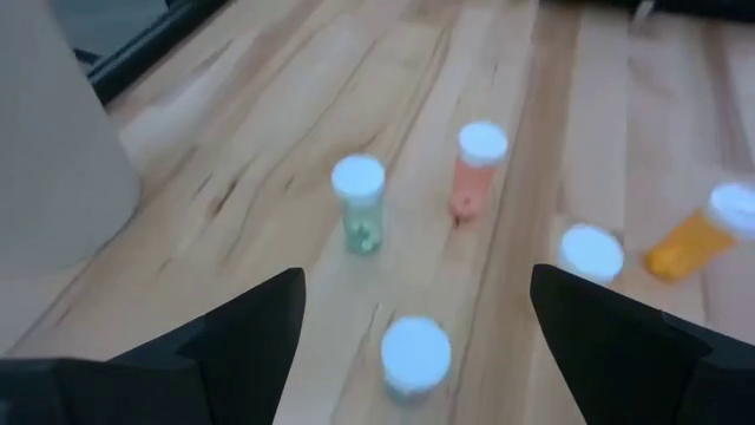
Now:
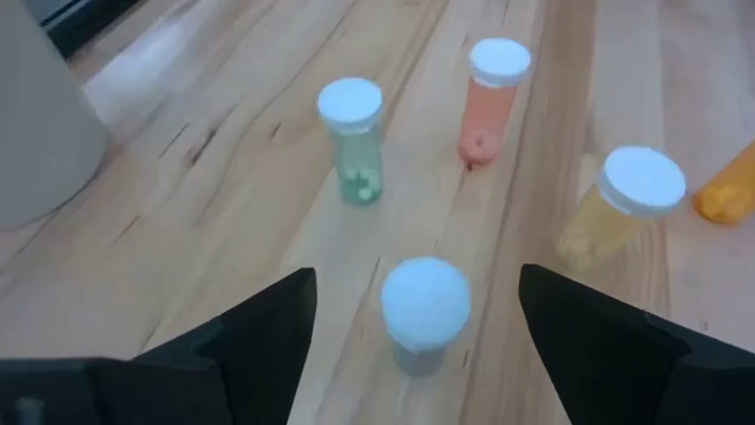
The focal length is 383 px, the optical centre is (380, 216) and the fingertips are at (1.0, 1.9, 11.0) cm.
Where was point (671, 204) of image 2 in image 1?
[614, 272]
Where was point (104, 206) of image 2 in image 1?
[139, 248]
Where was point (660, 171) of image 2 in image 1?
[602, 249]
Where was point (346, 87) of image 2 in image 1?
[355, 166]
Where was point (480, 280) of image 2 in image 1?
[462, 326]
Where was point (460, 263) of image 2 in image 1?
[446, 311]
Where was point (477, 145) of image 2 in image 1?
[464, 204]
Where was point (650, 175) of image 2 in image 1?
[597, 252]
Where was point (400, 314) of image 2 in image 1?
[394, 358]
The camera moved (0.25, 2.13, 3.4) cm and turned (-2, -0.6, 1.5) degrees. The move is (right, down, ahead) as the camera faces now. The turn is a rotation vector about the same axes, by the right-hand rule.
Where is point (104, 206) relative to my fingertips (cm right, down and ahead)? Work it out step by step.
Match in image 1: (139, 248)
Lens distortion: small
With the camera's turn undone = (139, 248) rotated by (2, 0.6, -1.5) degrees = (146, 241)
Shift in x = 146 - 104 = 42 px
Pixels from centre = 146 - 380 = -234 px
Depth = (focal length * move right - pixels from centre * move ahead) / shift = (383 * 0.25 - (-234) * 3.4) / 42 = (95.75 - (-795.6)) / 42 = 891.35 / 42 = 21.2 cm
Right of the camera ≈ -15.5 cm
Down from the camera ≈ -0.6 cm
From the fingertips = (right, down, depth) - fingertips = (-15.5, -0.6, 21.2) - (1.0, 1.9, 11.0) = (-16.5, -2.5, 10.2) cm
Between the fingers? no
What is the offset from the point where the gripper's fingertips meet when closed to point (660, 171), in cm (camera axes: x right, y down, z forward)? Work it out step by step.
Match in image 1: (602, 249)
Lens distortion: small
With the camera's turn undone = (602, 249) rotated by (2, 0.6, -1.5) degrees = (608, 230)
Shift in y = 230 - 171 = 59 px
Pixels from centre = 230 - 216 = 14 px
Depth = (focal length * move down - pixels from centre * move ahead) / shift = (383 * 2.13 - 14 * 3.4) / 59 = (815.79 - 47.6) / 59 = 768.19 / 59 = 13.0 cm
Right of the camera = (x - centre x) * depth / focal length = (660 - 380) * 13.0 / 383 = 9.5 cm
Down from the camera = (y - centre y) * depth / focal length = (171 - 216) * 13.0 / 383 = -1.5 cm
From the fingertips = (right, down, depth) - fingertips = (9.5, -1.5, 13.0) - (1.0, 1.9, 11.0) = (8.5, -3.4, 2.0) cm
Between the fingers? no
